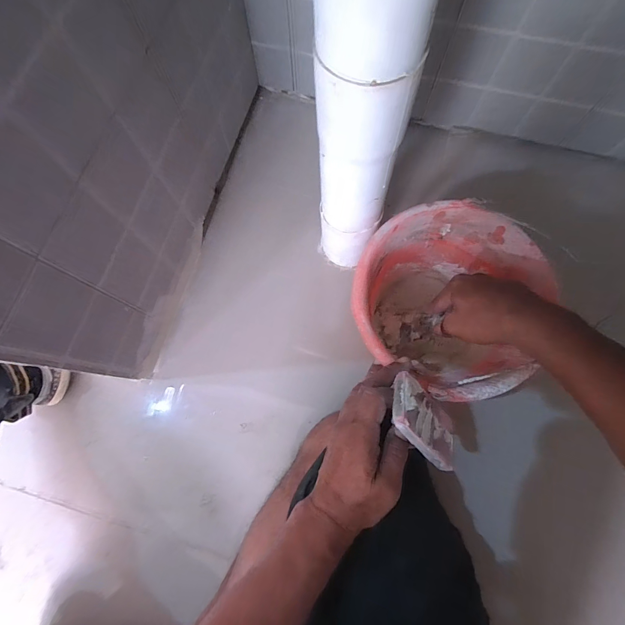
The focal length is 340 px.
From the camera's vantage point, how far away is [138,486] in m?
0.517

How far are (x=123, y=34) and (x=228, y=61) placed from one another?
9.44 inches

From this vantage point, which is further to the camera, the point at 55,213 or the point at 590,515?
the point at 590,515

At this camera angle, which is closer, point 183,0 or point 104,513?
point 183,0

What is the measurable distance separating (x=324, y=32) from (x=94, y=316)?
0.368m

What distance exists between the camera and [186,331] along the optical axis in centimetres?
56.7

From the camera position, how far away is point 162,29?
38.1 centimetres

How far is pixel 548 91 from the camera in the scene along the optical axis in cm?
53.3

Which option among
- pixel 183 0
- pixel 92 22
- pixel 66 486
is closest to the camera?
pixel 92 22

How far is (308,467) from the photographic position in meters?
0.403

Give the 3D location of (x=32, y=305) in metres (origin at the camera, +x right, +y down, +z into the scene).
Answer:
(-0.260, -0.006, 0.312)

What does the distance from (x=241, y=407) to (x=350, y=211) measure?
1.132ft

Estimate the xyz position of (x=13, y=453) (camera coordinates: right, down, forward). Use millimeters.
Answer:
(-459, 217, 517)

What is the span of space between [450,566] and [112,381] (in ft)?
1.756

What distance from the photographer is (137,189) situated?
40.7 cm

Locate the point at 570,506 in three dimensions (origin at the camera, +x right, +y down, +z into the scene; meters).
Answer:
(0.373, 0.281, 0.487)

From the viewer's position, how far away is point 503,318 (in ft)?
1.062

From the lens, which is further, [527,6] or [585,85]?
[585,85]

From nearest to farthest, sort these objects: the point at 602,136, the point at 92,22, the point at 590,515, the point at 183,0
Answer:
1. the point at 92,22
2. the point at 183,0
3. the point at 590,515
4. the point at 602,136

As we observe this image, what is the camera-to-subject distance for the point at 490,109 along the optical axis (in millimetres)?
588

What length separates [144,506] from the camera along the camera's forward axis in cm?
51.2

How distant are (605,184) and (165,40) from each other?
0.780 m

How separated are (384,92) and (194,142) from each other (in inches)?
13.40
